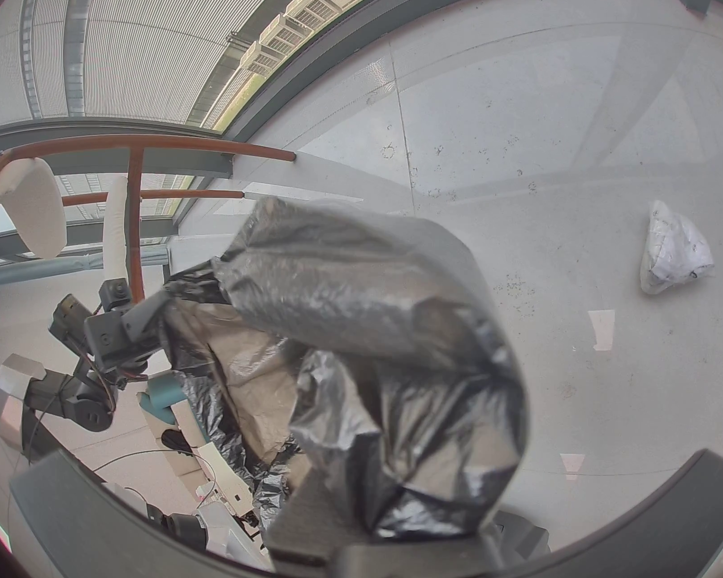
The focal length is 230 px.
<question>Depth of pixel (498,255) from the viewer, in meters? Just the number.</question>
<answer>0.305</answer>
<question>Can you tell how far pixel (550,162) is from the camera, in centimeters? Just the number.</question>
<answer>22.8</answer>
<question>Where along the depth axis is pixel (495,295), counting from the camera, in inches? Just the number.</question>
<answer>12.6</answer>
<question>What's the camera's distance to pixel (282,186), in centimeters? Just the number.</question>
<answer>60.7</answer>
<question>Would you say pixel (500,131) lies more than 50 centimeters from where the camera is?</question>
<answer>no</answer>
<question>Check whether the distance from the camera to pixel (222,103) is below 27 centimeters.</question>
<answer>no</answer>
